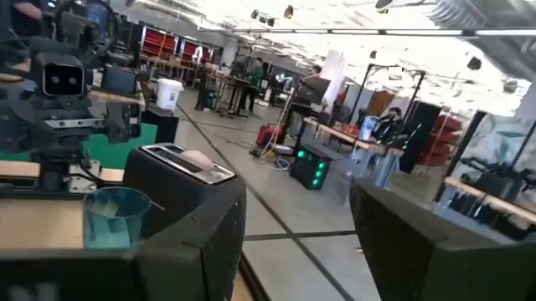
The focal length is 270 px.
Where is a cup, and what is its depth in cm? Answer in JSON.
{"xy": [115, 205], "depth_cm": 43.2}
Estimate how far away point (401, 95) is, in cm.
394.8
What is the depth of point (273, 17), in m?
5.17
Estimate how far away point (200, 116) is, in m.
5.45
